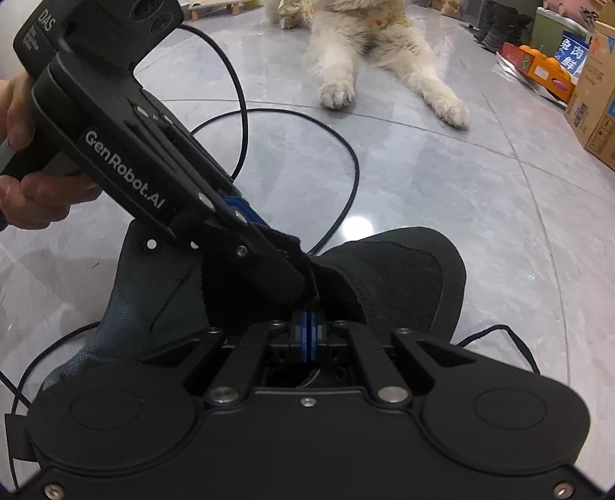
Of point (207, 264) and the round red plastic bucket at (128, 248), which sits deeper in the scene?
not visible
Check which of point (334, 487) and the shoe at (404, 277) is farther from the camera.
the shoe at (404, 277)
